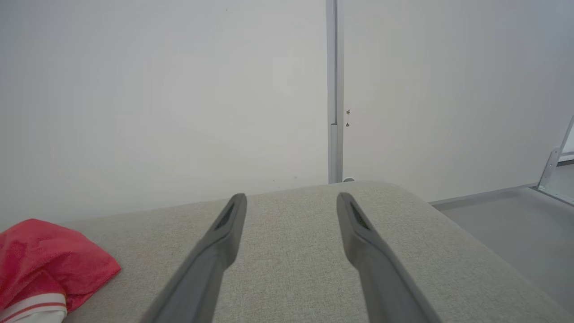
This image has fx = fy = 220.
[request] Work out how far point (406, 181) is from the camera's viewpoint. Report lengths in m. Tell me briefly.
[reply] Somewhere near 0.804 metres.
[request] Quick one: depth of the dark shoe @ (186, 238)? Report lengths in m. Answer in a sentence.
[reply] This image doesn't seem to have a dark shoe in it.
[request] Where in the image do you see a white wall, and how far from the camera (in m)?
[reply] (134, 89), 0.499 metres
